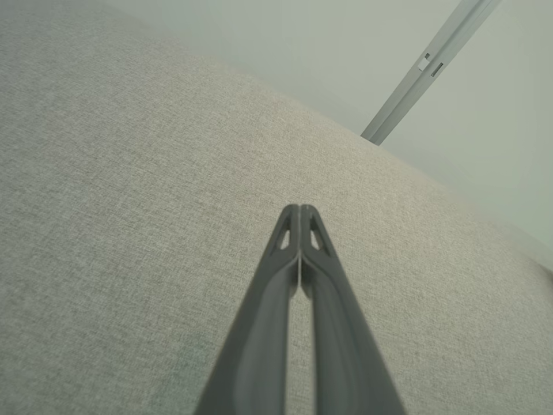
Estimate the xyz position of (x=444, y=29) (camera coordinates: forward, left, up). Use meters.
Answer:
(0.586, -0.377, 0.400)

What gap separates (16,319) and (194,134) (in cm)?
17.7

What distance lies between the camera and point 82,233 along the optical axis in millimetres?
167

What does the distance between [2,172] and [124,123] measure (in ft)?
0.288

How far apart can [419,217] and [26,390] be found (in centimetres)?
36.2

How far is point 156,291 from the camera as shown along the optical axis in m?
0.165

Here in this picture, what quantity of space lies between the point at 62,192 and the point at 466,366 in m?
0.325

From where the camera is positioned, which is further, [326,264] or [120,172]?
[120,172]

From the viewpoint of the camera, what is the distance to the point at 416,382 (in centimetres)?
19.6

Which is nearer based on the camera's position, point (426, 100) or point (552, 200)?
point (426, 100)

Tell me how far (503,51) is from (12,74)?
0.864 metres

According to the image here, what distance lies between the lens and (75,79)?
0.791ft

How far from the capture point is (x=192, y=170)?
22.6cm

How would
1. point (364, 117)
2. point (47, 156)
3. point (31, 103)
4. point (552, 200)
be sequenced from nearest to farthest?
point (47, 156), point (31, 103), point (364, 117), point (552, 200)

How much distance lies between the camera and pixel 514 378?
23.6 cm

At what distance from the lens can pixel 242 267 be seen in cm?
19.3

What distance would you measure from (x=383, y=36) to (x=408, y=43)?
6.1 centimetres

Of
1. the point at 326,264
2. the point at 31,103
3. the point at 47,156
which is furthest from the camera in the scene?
the point at 31,103

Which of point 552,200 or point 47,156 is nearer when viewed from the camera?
point 47,156

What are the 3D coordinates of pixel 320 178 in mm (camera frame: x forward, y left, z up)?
(294, -47, 30)

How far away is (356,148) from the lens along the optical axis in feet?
1.311

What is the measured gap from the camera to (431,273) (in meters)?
0.272

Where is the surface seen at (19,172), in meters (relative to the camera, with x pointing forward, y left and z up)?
(0.172, 0.157, 0.022)
